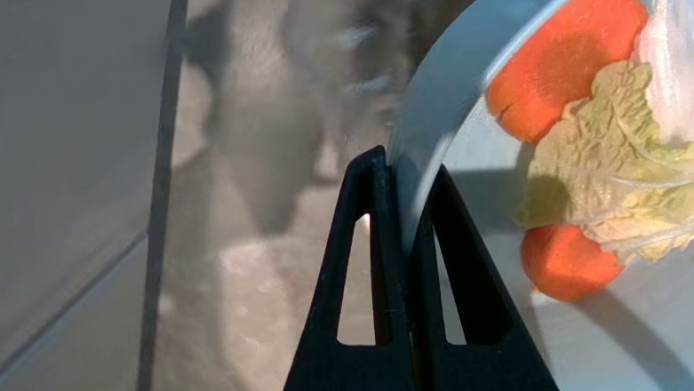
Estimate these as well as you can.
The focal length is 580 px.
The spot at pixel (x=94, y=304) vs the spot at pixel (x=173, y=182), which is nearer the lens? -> spot at pixel (x=94, y=304)
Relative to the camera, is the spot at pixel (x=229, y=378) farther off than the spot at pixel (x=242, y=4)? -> Yep
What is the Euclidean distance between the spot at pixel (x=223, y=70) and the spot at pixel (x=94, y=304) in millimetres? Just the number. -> 228
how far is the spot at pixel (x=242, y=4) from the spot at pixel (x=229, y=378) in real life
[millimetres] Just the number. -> 343
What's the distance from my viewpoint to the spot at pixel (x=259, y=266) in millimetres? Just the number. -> 526
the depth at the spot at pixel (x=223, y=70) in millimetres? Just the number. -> 486
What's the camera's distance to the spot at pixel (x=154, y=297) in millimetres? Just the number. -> 529
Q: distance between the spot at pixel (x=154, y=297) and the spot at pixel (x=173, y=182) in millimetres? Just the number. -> 110
